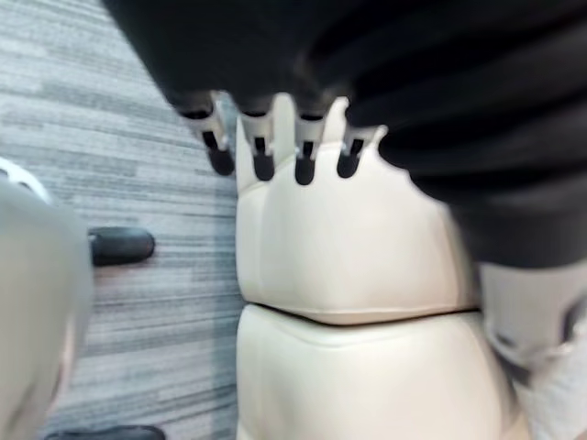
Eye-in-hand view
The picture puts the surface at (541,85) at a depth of 64 mm.
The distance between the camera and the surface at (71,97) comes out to 500 mm.
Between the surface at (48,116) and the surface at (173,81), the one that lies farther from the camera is the surface at (48,116).
